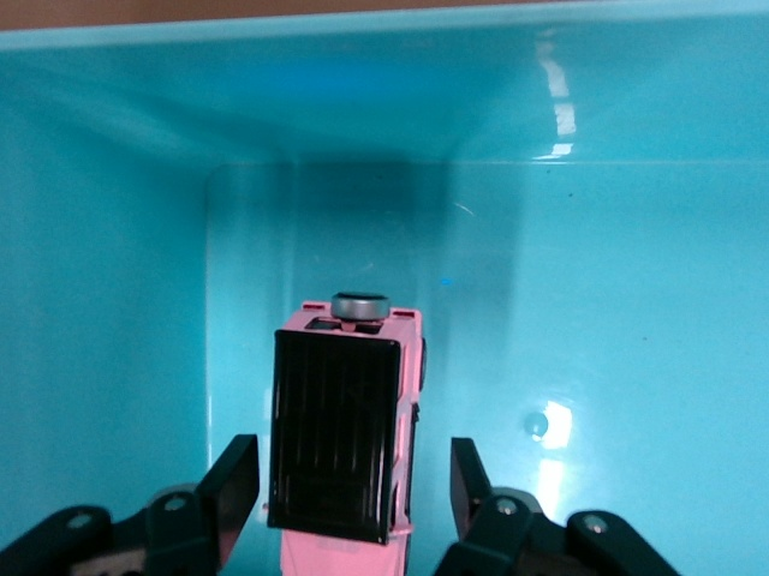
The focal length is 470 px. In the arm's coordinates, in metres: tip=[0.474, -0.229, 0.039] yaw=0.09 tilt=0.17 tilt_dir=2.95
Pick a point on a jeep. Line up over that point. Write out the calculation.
Jeep: pixel (346, 450)
Spot straight below the gripper: (356, 458)
Gap right in the picture ≈ 0.001 m
Gap up in the picture ≈ 0.010 m
Picture right, in the arm's axes = (cos(yaw), sin(yaw)) = (cos(0.09), sin(0.09)) = (0.996, 0.090)
Picture up, in the arm's axes = (-sin(yaw), cos(yaw)) = (-0.090, 0.996)
Move = gap right × picture right + gap up × picture up = 0.001 × (0.996, 0.090) + 0.010 × (-0.090, 0.996) = (0.000, 0.010) m
New position = tip + move = (0.474, -0.229) + (0.000, 0.010) = (0.474, -0.219) m
Distance to move = √(0.000² + 0.010²) = 0.010 m
Lined up already (within 0.02 m)? 0.010 < 0.02, so yes
